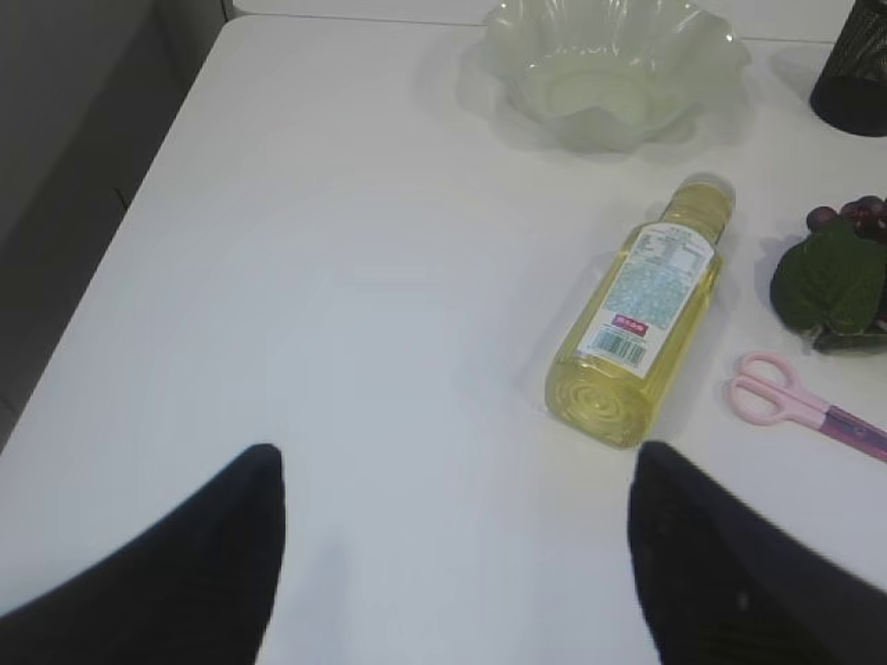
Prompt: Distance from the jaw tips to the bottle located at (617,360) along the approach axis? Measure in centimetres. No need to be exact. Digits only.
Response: 22

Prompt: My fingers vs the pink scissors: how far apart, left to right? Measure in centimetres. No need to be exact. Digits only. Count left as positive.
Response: -20

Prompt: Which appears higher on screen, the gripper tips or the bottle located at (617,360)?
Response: the bottle located at (617,360)

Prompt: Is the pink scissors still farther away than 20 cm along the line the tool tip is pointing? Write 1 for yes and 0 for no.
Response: 1

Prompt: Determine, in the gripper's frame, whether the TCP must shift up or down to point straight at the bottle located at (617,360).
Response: down

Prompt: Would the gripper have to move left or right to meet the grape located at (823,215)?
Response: right

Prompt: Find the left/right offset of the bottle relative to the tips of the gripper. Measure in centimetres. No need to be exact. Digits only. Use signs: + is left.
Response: -9

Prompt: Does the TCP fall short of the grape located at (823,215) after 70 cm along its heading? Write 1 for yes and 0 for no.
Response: 0

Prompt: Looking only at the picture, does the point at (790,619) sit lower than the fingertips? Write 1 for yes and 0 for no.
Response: 1

